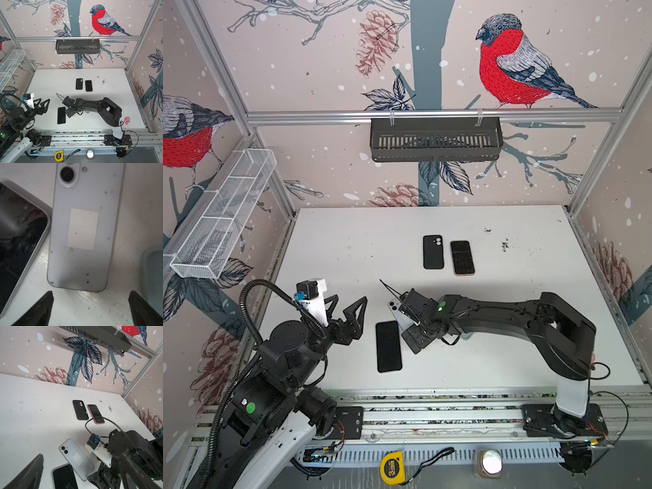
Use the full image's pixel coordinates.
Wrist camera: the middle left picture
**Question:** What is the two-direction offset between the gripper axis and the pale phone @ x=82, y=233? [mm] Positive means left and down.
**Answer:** [+8, -49]

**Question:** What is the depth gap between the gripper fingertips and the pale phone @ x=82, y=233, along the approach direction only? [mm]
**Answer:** 36

